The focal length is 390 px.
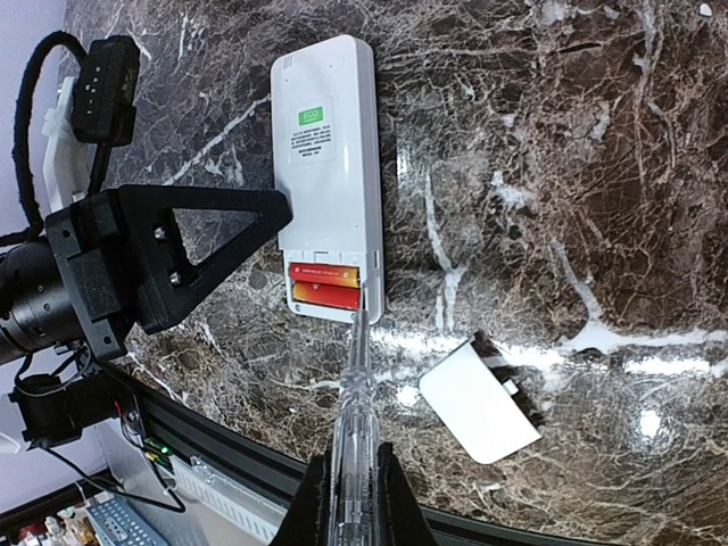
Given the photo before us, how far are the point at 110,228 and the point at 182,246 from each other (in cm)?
5.7

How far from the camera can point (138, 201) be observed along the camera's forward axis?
147mm

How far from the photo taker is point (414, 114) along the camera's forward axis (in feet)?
0.53

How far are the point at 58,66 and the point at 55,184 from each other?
23.12 inches

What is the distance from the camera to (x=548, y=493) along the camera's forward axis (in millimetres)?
152

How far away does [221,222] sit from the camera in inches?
9.78

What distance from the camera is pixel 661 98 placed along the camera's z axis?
0.338 feet

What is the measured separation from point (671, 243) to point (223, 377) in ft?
0.95

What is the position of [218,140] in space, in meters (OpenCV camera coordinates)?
(-0.089, -0.088, 0.237)

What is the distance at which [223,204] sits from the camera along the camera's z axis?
170 mm

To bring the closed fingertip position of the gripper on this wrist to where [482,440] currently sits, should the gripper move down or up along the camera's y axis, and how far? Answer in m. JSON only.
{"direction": "down", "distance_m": 0.023}

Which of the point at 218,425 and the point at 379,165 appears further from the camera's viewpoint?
the point at 218,425

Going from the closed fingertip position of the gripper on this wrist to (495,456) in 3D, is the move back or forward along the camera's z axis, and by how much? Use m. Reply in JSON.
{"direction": "forward", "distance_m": 0.062}

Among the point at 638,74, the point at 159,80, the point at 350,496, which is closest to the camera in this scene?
the point at 350,496

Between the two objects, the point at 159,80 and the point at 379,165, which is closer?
the point at 379,165

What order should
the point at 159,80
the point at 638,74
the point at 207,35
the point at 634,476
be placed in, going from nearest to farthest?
the point at 638,74 < the point at 634,476 < the point at 207,35 < the point at 159,80

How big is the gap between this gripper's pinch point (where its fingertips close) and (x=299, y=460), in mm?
176

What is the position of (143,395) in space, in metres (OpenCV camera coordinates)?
(-0.239, 0.139, 0.387)

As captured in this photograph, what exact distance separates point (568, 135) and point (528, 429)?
0.12 m

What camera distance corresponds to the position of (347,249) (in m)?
0.17

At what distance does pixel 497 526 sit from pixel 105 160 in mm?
276

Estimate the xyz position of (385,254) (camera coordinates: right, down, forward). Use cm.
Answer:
(1.5, -0.9, 18.3)

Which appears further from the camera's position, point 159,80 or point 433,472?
point 159,80

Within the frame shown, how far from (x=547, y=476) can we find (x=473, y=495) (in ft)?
0.14

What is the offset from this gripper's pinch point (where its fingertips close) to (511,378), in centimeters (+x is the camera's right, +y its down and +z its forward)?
(6.9, -0.6, 6.4)

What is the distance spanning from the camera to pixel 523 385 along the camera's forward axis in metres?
0.15

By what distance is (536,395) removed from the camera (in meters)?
0.15
